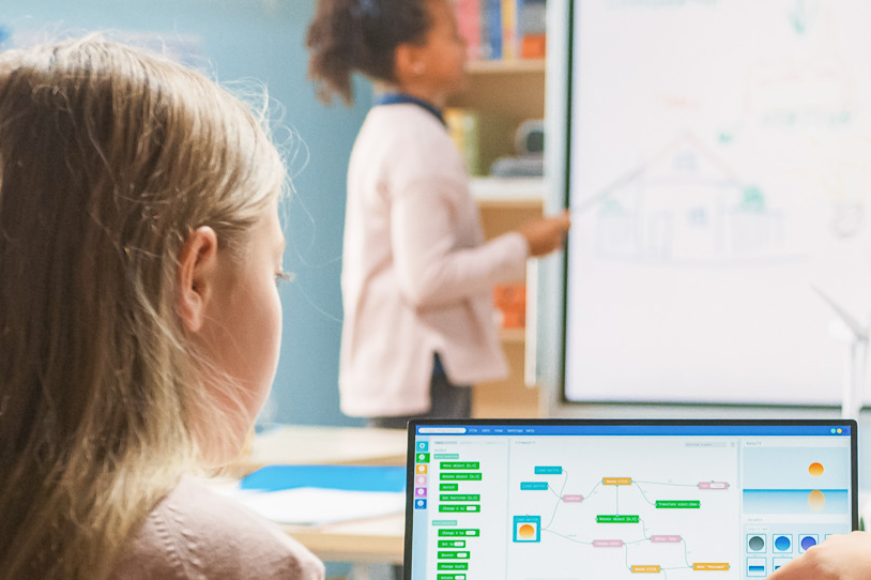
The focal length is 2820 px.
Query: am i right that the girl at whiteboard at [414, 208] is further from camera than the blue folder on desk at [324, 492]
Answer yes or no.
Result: yes
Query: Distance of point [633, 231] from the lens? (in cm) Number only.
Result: 364.3
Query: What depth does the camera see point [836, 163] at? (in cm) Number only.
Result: 360.3
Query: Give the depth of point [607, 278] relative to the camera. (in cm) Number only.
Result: 364.4
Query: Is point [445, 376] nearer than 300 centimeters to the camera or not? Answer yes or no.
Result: no
